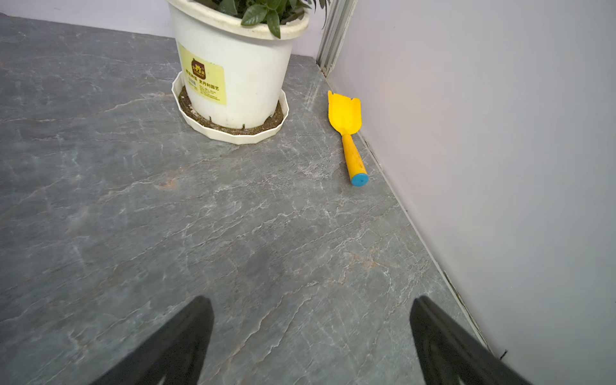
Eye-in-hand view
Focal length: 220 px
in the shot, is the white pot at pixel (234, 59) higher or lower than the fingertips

higher

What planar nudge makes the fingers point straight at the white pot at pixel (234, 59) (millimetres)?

left by 83 mm and up by 99 mm

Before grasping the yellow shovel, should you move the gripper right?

yes

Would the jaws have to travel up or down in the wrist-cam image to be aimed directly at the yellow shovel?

up

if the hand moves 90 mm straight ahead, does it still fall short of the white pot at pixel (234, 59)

yes

